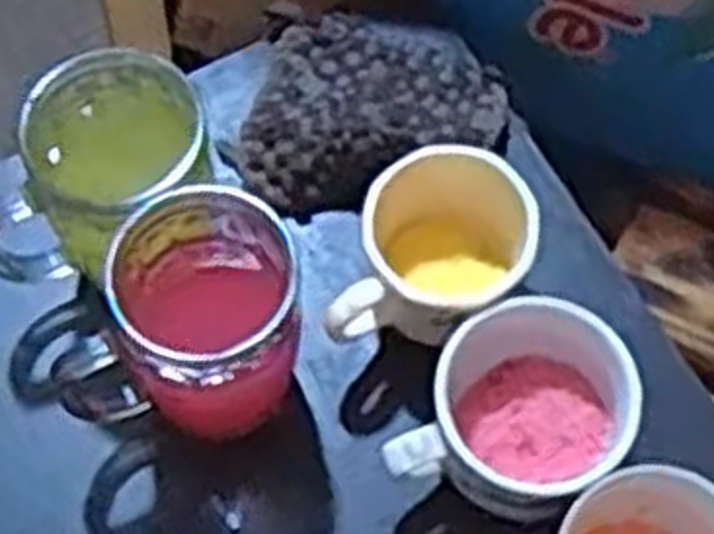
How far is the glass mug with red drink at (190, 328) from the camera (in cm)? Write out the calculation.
Edges: (204, 183), (204, 439)
Physical size ≈ 11.1 cm
Size in pixels = 439 − 183 = 256 px
Focal length ≈ 1420 px
Distance from the camera = focal length × physical size / size in pixels = 1420 × 11.1 / 256 = 61.6 cm
